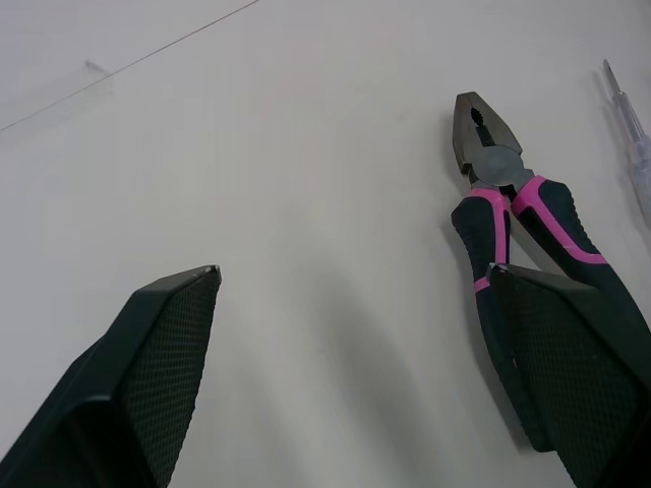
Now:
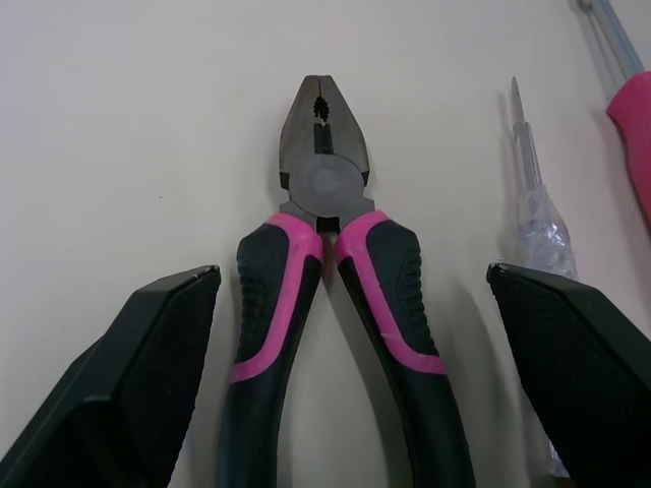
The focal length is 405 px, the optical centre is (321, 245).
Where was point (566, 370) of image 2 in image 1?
on the gripper
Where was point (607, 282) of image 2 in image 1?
out of view
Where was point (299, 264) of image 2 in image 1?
[501, 216]
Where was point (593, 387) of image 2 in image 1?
on the gripper
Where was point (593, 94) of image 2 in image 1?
out of view
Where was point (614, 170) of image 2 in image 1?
out of view
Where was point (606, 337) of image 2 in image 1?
on the gripper
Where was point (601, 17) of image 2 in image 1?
out of view
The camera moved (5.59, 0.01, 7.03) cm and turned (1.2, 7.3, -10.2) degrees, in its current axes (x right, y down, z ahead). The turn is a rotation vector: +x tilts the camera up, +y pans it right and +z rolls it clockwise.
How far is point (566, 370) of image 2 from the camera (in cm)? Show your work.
Same point in image 1: it moves with the camera, so can't triangulate
Depth ≈ 7.0 cm
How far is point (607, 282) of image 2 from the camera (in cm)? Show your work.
Same point in image 1: out of view, so can't triangulate
Depth ≈ 12.0 cm
